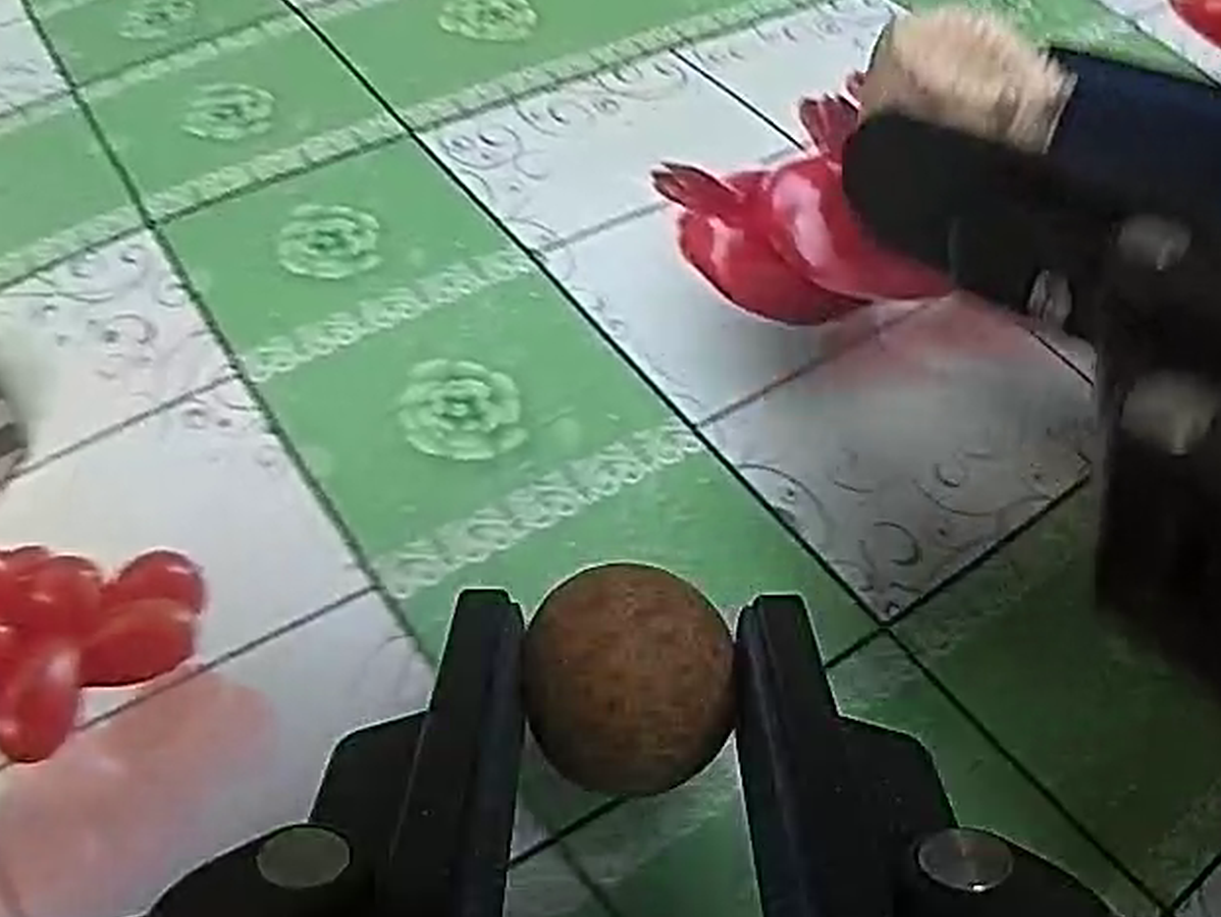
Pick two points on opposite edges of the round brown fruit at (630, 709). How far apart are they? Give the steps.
True size ≈ 2.3 cm
Edges: (625, 562), (633, 797)
Apparent size = √((633 - 625)² + (797 - 562)²) = 235 px
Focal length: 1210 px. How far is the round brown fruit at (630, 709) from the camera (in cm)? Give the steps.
Distance = focal length · true size / apparent size = 1210 · 2.3 / 235 = 11.8 cm
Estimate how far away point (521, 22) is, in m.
0.284
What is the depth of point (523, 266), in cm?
22.5
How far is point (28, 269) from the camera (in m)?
0.215
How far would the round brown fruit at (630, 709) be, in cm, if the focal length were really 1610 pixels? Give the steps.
Distance = focal length · true size / apparent size = 1610 · 2.3 / 235 = 15.8 cm
